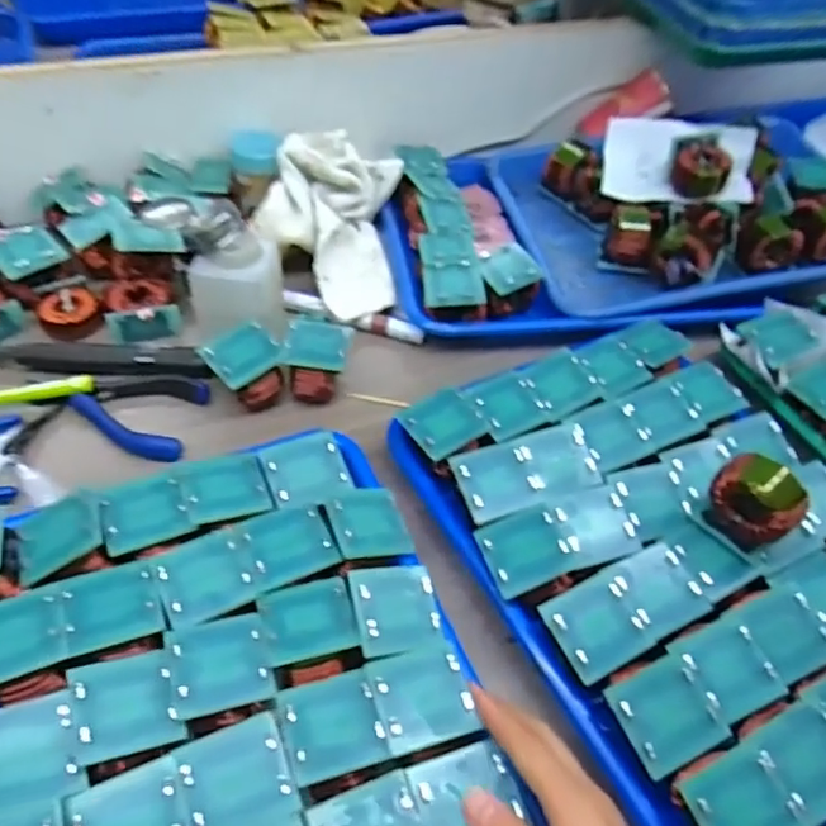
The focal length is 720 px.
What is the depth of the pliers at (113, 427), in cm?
49.5
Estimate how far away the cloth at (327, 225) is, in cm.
60.5
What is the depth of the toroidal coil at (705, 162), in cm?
64.1
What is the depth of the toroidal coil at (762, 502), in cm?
41.8
